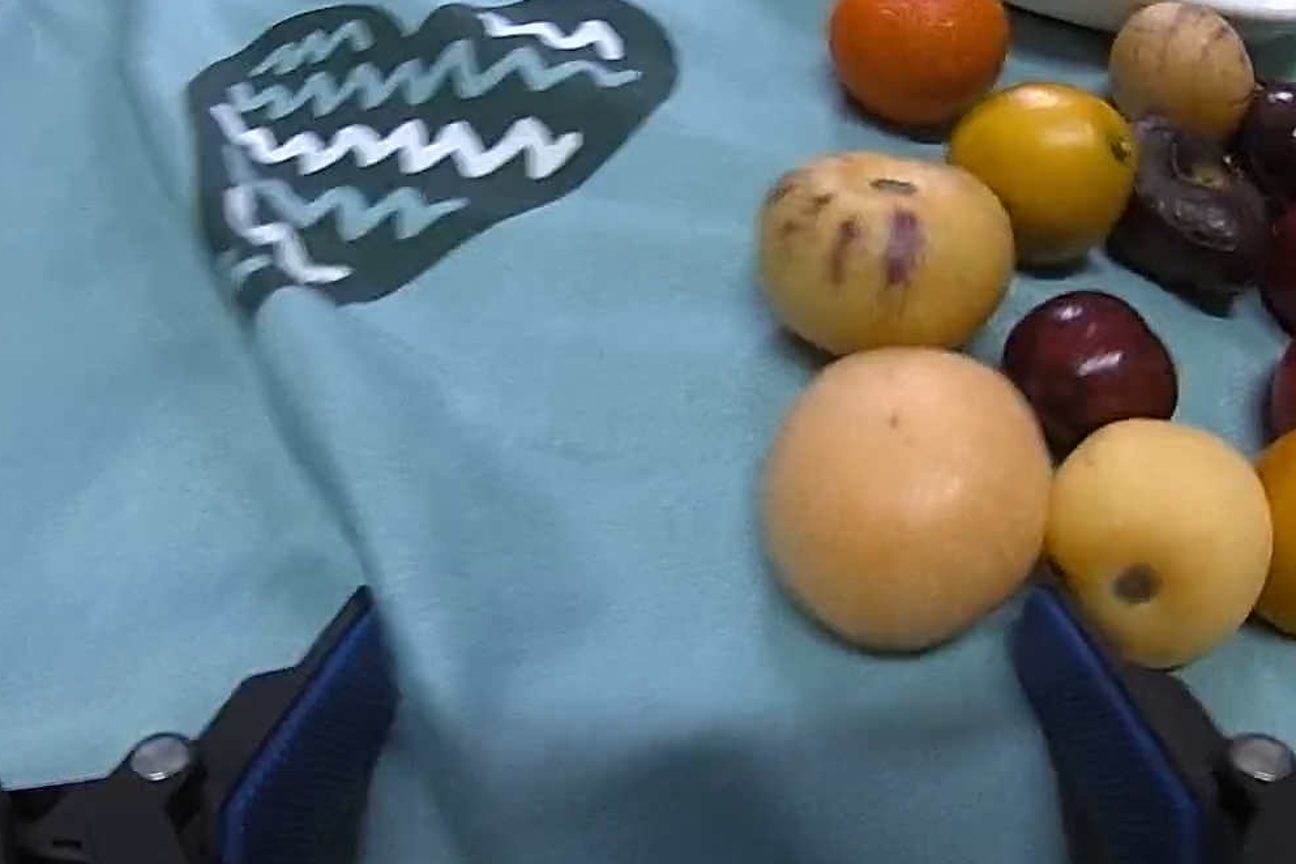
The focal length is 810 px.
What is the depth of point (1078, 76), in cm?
20.9
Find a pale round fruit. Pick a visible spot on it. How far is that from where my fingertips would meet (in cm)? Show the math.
Where the fingertips would meet: pixel (709, 577), depth: about 13.1 cm
Pale round fruit: pixel (910, 473), depth: about 10.1 cm
Ahead = object depth - fingertip depth = 10.1 - 13.1 = -3.0 cm
Right of the fingertips: about 2.6 cm
Down from the fingertips: about -2.1 cm
Straight-line distance = sqrt(ahead^2 + right^2 + down^2) = sqrt((-3.0)^2 + 2.6^2 + (-2.1)^2) = 4.5 cm
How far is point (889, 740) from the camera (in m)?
0.103
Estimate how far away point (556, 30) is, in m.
0.211
